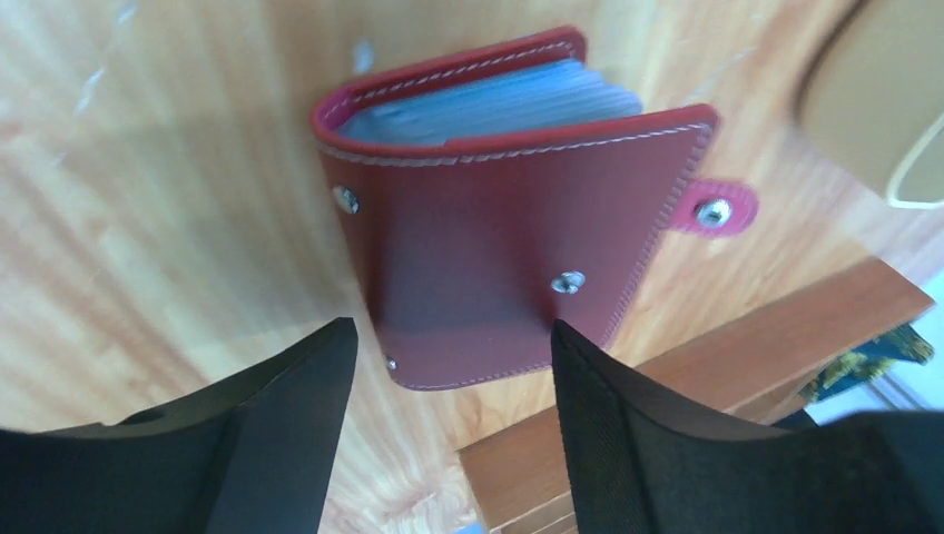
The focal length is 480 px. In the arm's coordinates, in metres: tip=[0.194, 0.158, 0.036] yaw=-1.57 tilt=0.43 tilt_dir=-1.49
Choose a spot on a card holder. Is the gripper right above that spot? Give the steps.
Card holder: pixel (502, 225)
Spot straight below the gripper: (448, 327)
Offset right in the image ≈ 0.008 m
Offset up in the image ≈ 0.054 m
Image right, in the arm's axes = (cos(yaw), sin(yaw)) = (cos(-1.57), sin(-1.57)) = (0.001, -1.000)
Image up, in the arm's axes = (-sin(yaw), cos(yaw)) = (1.000, 0.001)
Move = offset right · image right + offset up · image up = 0.008 · (0.001, -1.000) + 0.054 · (1.000, 0.001) = (0.054, -0.008) m
Target = tip + move = (0.194, 0.158) + (0.054, -0.008) = (0.248, 0.150) m
Distance to move = √(0.054² + (-0.008)²) = 0.055 m
Lined up (within 0.02 m)? 0.055 ≥ 0.02, so no
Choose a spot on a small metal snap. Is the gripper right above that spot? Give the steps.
Small metal snap: pixel (571, 278)
Spot straight below the gripper: (448, 327)
Offset right in the image ≈ 0.027 m
Offset up in the image ≈ 0.031 m
Image right, in the arm's axes = (cos(yaw), sin(yaw)) = (cos(-1.57), sin(-1.57)) = (0.001, -1.000)
Image up, in the arm's axes = (-sin(yaw), cos(yaw)) = (1.000, 0.001)
Move = offset right · image right + offset up · image up = 0.027 · (0.001, -1.000) + 0.031 · (1.000, 0.001) = (0.031, -0.027) m
Target = tip + move = (0.194, 0.158) + (0.031, -0.027) = (0.225, 0.131) m
Distance to move = √(0.031² + (-0.027)²) = 0.041 m
Lined up (within 0.02 m)? 0.041 ≥ 0.02, so no
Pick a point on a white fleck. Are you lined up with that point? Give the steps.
White fleck: pixel (362, 50)
Spot straight below the gripper: (448, 327)
Offset right in the image ≈ -0.009 m
Offset up in the image ≈ 0.081 m
Image right, in the arm's axes = (cos(yaw), sin(yaw)) = (cos(-1.57), sin(-1.57)) = (0.001, -1.000)
Image up, in the arm's axes = (-sin(yaw), cos(yaw)) = (1.000, 0.001)
Move = offset right · image right + offset up · image up = -0.009 · (0.001, -1.000) + 0.081 · (1.000, 0.001) = (0.081, 0.009) m
Target = tip + move = (0.194, 0.158) + (0.081, 0.009) = (0.275, 0.167) m
Distance to move = √(0.081² + 0.009²) = 0.081 m
Lined up (within 0.02 m)? 0.081 ≥ 0.02, so no
